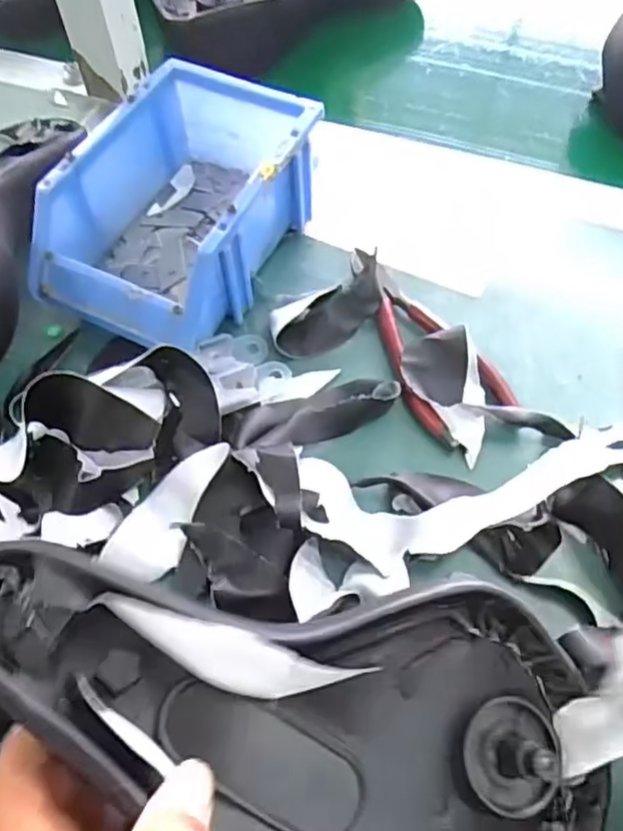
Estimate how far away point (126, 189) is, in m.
0.381
